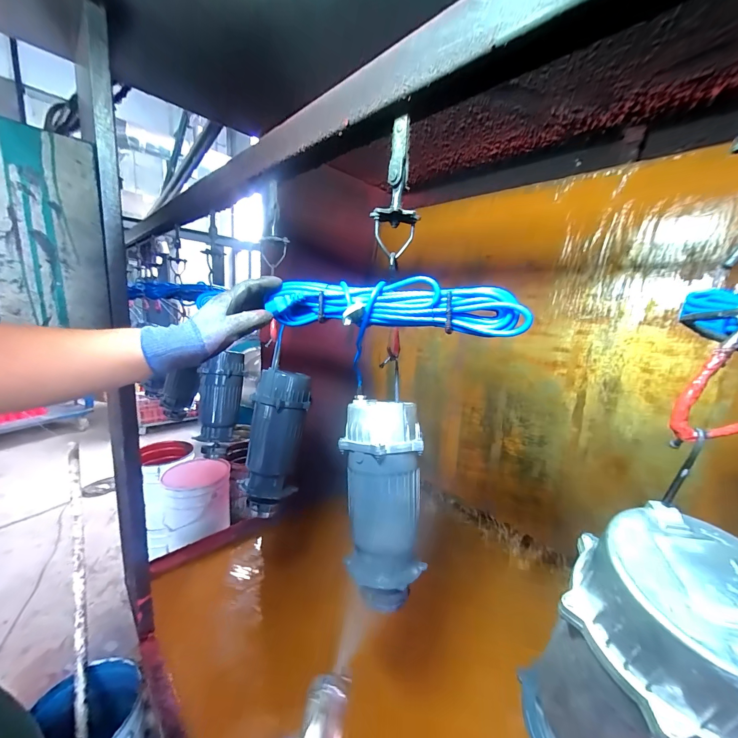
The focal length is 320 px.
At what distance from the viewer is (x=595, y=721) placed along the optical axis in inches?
11.49

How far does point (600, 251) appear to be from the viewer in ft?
3.150

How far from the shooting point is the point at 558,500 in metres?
1.084

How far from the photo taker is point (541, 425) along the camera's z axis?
3.628 ft

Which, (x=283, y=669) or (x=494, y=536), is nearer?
(x=283, y=669)

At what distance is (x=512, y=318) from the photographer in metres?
0.395

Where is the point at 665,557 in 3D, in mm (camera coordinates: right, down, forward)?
(245, 155, 267)

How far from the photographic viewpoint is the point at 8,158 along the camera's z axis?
62.8cm

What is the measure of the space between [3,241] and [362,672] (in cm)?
139.9

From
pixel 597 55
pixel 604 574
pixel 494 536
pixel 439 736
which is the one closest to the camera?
pixel 604 574

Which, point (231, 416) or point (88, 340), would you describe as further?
point (231, 416)

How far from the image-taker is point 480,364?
1238 millimetres

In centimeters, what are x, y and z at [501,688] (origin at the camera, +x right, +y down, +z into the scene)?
(37.9, 91.6, 92.7)

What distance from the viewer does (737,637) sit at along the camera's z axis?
21.6 centimetres

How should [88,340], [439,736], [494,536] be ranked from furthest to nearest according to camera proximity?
[494,536] → [439,736] → [88,340]

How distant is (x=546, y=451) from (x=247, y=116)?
1.475m

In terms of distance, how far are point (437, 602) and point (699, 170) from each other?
1442 mm

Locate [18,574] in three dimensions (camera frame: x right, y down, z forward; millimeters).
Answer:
(-1878, 1102, 1734)

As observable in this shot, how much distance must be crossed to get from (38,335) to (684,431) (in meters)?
0.657

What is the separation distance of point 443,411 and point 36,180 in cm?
135.4

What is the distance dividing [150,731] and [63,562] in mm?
1235

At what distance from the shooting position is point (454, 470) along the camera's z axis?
1.412 metres

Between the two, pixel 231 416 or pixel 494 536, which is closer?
pixel 231 416
